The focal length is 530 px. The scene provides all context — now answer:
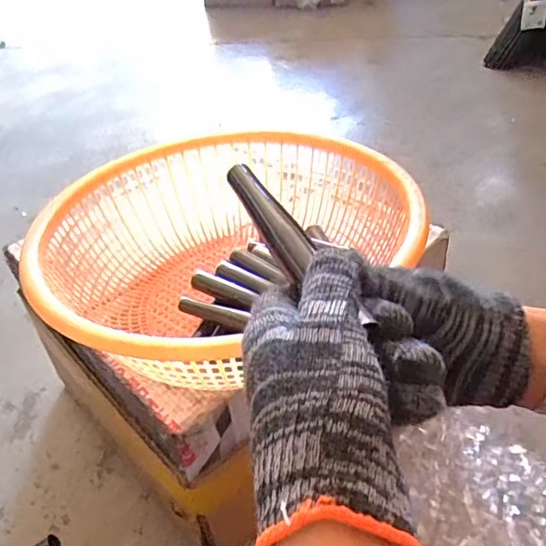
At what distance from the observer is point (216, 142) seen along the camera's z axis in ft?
2.33

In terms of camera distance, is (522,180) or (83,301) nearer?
(83,301)

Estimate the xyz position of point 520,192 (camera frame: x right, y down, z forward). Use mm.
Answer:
(614, -199, 1306)

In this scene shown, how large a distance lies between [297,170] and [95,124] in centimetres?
132.6

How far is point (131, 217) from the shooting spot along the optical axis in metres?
0.68

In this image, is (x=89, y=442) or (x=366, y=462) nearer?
(x=366, y=462)

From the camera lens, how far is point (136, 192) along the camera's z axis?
2.247ft

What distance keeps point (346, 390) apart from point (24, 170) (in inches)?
60.67

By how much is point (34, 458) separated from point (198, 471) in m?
0.41

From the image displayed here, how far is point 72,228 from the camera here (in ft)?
2.01

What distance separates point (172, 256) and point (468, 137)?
44.41 inches

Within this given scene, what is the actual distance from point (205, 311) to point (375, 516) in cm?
40.6

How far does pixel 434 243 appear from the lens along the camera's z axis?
699 millimetres

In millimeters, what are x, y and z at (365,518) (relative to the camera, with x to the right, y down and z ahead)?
(29, 75, 162)

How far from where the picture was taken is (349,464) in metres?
0.17

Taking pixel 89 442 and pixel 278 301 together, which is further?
pixel 89 442

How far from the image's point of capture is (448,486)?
68.4 centimetres

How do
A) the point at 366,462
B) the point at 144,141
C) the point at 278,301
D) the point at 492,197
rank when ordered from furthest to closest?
the point at 144,141
the point at 492,197
the point at 278,301
the point at 366,462

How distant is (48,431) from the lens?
841 millimetres

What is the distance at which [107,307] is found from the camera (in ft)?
2.01

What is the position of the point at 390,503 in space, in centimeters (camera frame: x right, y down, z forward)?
(3.9, 7.7, 17.4)

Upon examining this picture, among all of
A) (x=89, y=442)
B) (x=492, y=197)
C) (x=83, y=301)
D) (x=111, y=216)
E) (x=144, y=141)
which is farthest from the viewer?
(x=144, y=141)

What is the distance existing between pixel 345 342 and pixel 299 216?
1.798 feet
